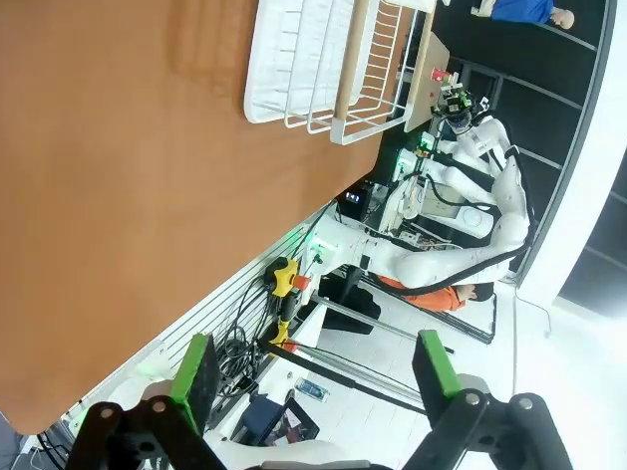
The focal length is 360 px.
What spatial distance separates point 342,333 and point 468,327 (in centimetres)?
167.6

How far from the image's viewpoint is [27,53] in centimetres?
16.6

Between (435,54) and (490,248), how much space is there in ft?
4.878

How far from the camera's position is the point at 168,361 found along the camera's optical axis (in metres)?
0.610

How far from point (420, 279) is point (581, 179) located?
3691 millimetres

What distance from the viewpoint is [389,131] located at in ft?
6.655

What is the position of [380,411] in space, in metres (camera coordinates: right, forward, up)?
(0.495, 2.419, -1.304)

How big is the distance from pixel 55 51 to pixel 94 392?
1.460 feet

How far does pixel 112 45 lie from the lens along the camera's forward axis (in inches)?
9.04

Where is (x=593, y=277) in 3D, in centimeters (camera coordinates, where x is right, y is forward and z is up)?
(388.8, 392.1, -56.8)

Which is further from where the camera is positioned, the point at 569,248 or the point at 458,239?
the point at 458,239

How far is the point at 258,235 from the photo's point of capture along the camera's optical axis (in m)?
0.605

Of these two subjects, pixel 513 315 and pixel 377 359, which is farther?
pixel 513 315

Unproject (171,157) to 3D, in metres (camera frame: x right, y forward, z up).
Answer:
(-0.147, 0.351, 0.081)

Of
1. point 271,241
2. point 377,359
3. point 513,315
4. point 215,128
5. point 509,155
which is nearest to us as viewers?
point 215,128

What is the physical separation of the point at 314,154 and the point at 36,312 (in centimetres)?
56.3

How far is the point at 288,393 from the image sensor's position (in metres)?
1.386

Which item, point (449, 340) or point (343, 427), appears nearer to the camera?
point (343, 427)

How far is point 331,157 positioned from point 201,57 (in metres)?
0.488

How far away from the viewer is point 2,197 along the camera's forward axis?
18.9 cm

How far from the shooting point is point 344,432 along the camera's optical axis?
2.250 meters

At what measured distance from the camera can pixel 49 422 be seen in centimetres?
27.2

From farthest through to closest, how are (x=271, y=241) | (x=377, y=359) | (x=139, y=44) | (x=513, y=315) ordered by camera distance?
1. (x=513, y=315)
2. (x=377, y=359)
3. (x=271, y=241)
4. (x=139, y=44)
